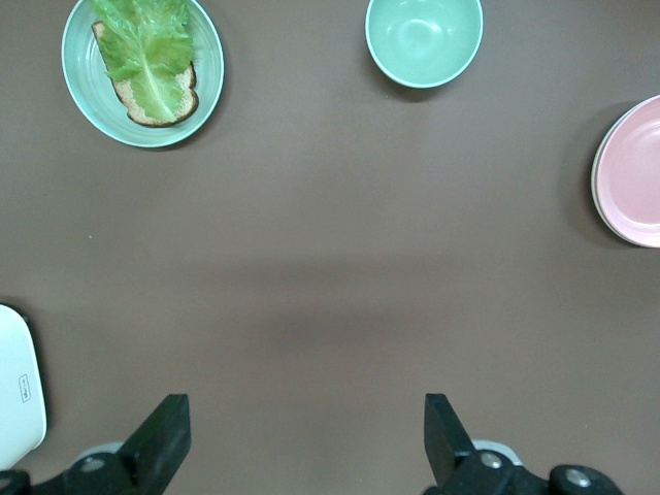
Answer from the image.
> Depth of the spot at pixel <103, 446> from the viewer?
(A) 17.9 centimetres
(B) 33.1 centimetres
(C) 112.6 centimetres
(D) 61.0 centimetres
(D)
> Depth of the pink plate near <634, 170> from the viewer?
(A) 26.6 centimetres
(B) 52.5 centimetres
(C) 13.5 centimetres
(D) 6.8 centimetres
(B)
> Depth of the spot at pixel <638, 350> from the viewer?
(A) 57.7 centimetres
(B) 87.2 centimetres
(A)
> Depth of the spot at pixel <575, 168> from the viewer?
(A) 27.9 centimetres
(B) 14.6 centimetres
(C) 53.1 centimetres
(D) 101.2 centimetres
(C)
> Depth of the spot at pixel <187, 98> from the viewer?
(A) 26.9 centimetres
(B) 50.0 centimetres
(B)
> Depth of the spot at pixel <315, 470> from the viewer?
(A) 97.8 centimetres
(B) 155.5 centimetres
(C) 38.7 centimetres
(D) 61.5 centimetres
(D)
